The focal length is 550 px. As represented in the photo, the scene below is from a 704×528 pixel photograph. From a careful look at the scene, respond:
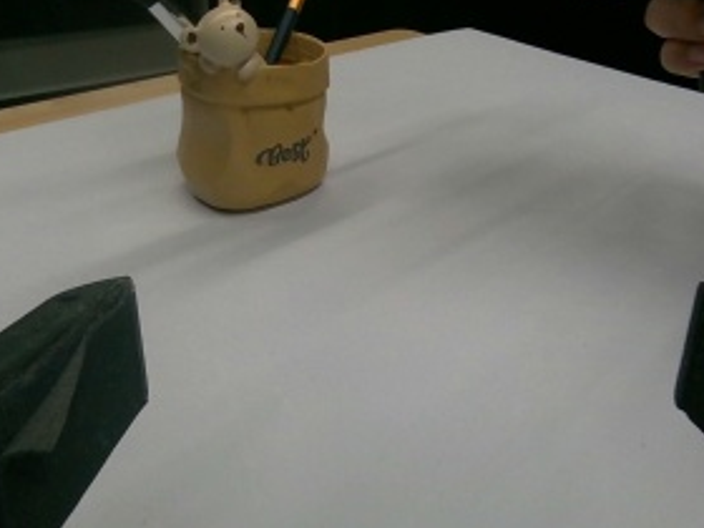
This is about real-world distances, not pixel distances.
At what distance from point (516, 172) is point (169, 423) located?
0.272 m

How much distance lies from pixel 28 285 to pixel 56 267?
15mm

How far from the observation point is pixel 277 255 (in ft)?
0.887

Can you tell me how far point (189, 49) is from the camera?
247mm

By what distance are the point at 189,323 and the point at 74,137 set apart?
0.697ft

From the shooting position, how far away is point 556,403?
0.677 feet

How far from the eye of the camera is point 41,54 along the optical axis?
1.509 meters

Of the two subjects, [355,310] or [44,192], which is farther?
[44,192]

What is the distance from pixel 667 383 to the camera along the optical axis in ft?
0.716

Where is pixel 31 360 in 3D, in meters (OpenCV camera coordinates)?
(-0.037, 0.011, 0.063)

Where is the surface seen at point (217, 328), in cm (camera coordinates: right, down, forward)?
(-5.6, 2.7, 22.7)

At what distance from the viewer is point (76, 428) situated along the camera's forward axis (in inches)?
2.73

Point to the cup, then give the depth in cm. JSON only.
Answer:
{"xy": [252, 126], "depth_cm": 27.2}

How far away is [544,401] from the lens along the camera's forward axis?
20.7 centimetres

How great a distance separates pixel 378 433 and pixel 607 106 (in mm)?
413

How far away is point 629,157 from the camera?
15.53 inches

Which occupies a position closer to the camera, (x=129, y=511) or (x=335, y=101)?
(x=129, y=511)

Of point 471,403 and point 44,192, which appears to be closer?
point 471,403
